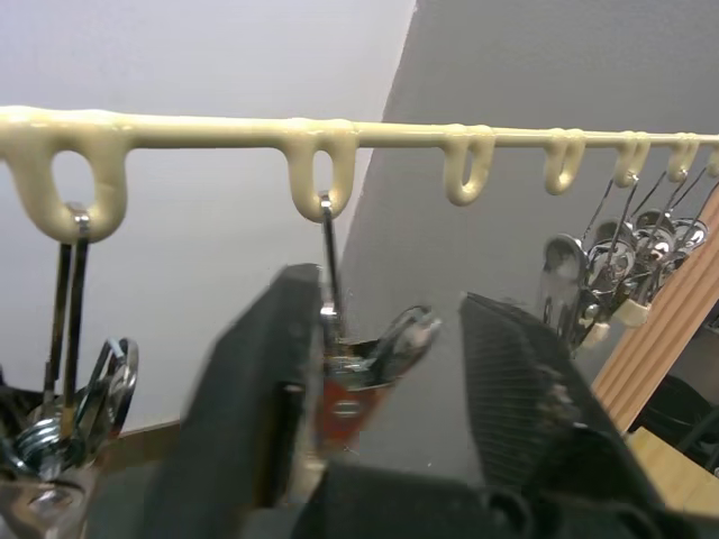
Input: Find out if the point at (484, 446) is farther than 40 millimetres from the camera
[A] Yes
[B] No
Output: [A] Yes
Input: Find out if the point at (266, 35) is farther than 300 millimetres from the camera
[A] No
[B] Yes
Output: [B] Yes
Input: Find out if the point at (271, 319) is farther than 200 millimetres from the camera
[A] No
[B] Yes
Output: [A] No
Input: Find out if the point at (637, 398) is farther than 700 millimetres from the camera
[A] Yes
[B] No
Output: [B] No
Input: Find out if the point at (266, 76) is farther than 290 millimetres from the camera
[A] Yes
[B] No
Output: [A] Yes
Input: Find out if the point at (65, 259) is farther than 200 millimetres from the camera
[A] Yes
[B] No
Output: [B] No
